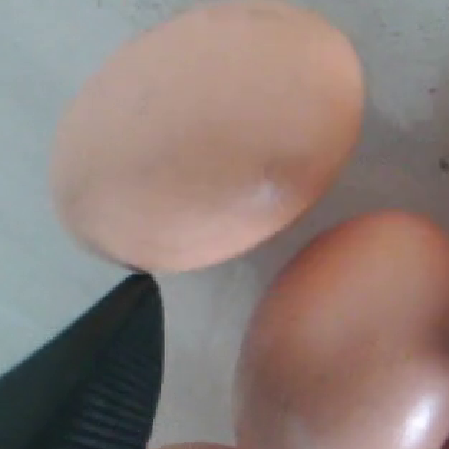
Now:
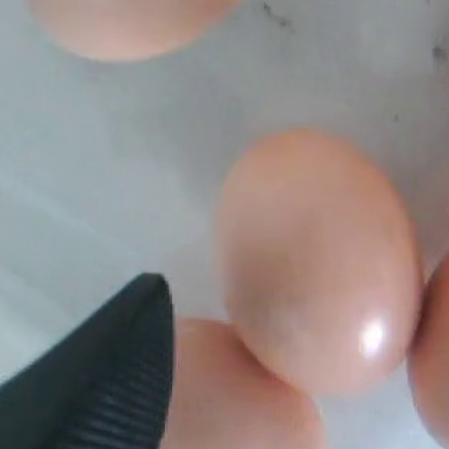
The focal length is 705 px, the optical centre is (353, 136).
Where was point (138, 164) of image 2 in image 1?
hidden
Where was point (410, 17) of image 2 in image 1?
[416, 105]
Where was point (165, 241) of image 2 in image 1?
hidden
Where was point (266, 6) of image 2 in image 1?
hidden
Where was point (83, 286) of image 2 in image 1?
hidden
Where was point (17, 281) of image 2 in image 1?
hidden
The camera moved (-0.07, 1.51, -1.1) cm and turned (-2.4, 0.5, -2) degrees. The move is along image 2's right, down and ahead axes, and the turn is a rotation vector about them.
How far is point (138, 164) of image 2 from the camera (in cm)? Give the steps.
In image 1: hidden, so can't triangulate
Depth ≈ 16.9 cm
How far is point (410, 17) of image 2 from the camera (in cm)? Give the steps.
In image 1: (416, 105)
Lens distortion: small
With the camera's turn undone = (416, 105) rotated by (2.4, -0.5, 2) degrees = (412, 77)
Parallax in y = 77 - 17 = 60 px
Pixels from centre = 77 - 136 = -59 px
Depth = (focal length · move down - pixels from centre · move ahead) / parallax = (705 · 1.51 - (-59) · (-1.1)) / 60 = (1064.55 - 64.9) / 60 = 999.65 / 60 = 16.7 cm
